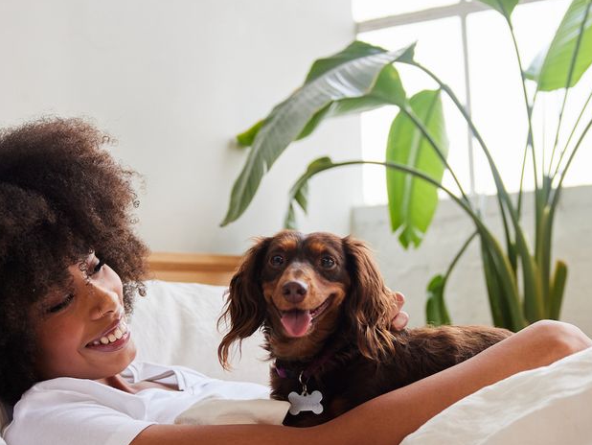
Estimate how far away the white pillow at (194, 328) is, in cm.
206.4
